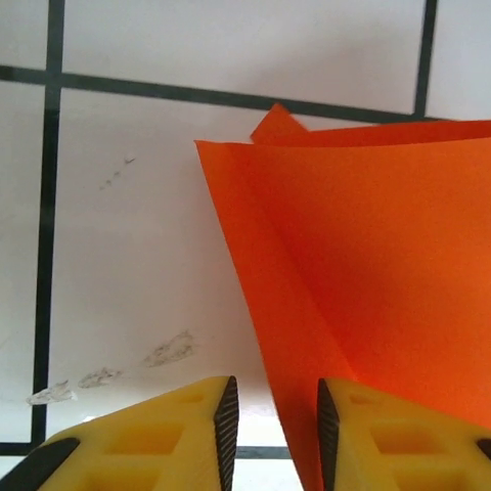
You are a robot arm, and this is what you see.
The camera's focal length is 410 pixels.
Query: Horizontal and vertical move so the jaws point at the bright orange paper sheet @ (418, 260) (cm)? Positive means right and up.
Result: [+4.1, +1.6]
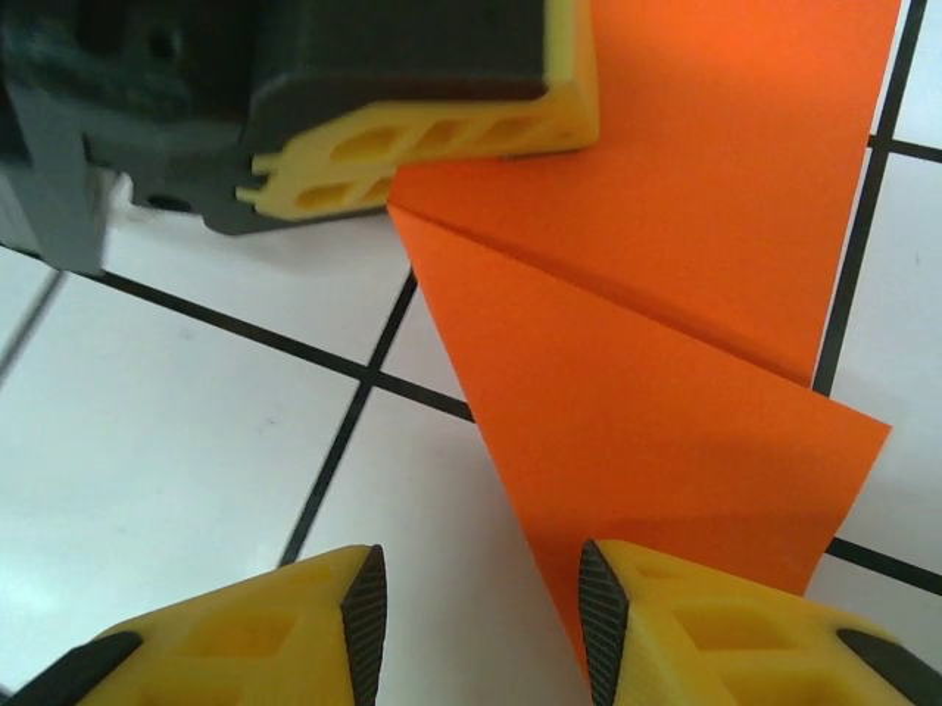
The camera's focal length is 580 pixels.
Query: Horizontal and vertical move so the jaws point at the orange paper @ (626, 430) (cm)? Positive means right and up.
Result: [+3.1, +0.4]
